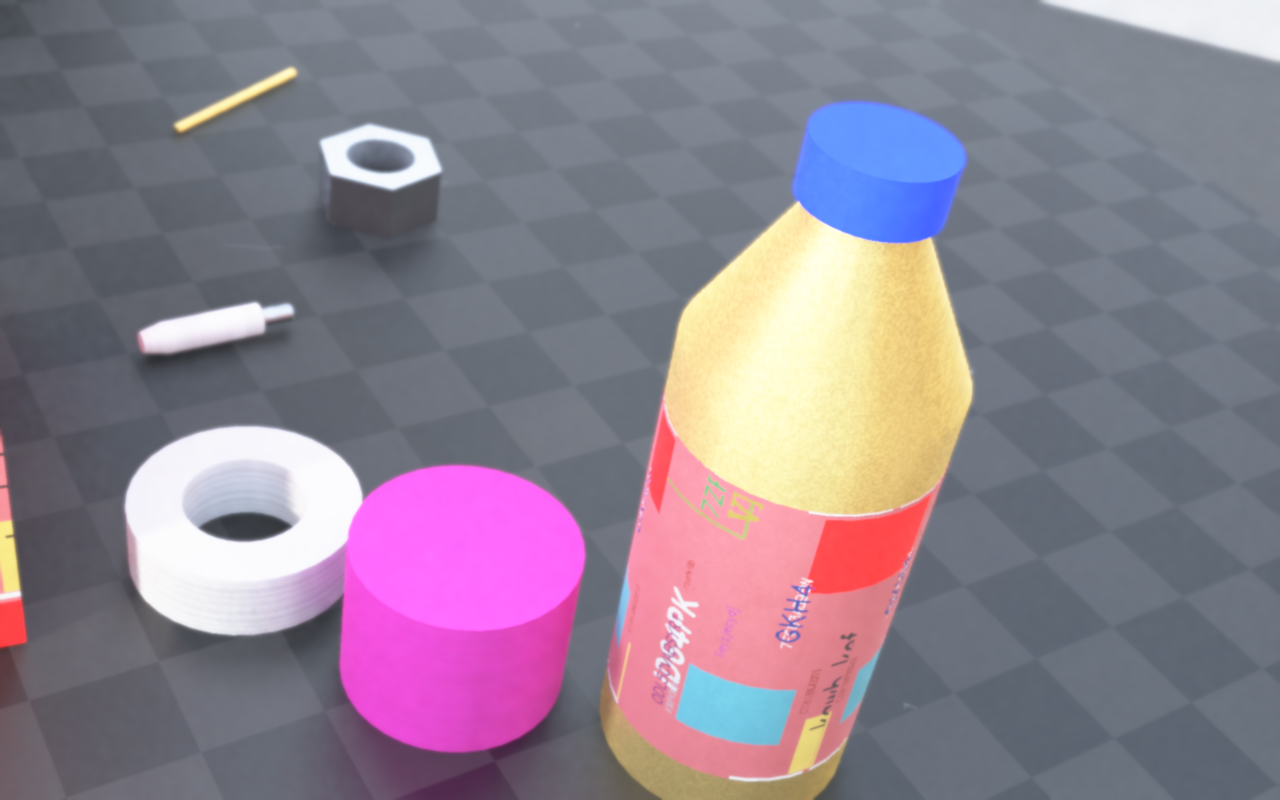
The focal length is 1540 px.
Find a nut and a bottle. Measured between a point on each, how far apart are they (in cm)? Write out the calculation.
Nut: pixel (375, 193), depth: about 53.0 cm
Bottle: pixel (792, 474), depth: about 30.2 cm
Difference across the image: about 14.8 cm
Depth difference = 53.0 - 30.2 = 22.8 cm
Distance = sqrt(difference across the image^2 + depth difference^2) = sqrt(14.8^2 + 22.8^2) = 27.2 cm
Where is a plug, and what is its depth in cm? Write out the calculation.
Pixel: (212, 328)
Edges: (139, 342), (293, 312)
Size in pixels = sqrt((293 - 139)^2 + (342 - 312)^2) = 157 px
Actual size: about 4.8 cm
Distance = focal length * actual size / size in pixels = 1540 * 4.8 / 157 = 47.1 cm
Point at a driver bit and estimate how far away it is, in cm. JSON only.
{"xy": [233, 101], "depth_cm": 59.4}
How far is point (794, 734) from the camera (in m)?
0.350
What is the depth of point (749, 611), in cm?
32.5
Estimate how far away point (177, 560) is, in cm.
37.8
